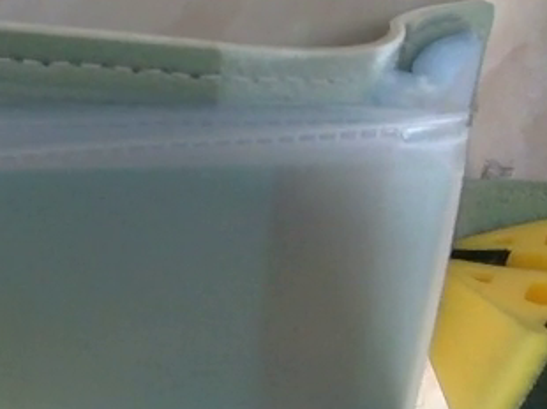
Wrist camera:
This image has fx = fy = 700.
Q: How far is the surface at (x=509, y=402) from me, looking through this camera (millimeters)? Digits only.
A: 140
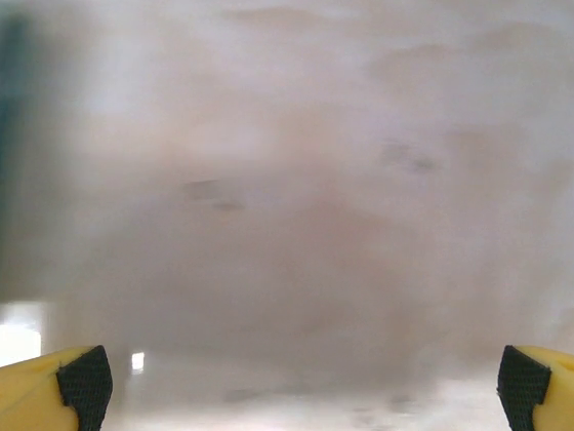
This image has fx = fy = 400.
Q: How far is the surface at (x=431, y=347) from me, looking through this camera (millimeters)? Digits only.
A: 115
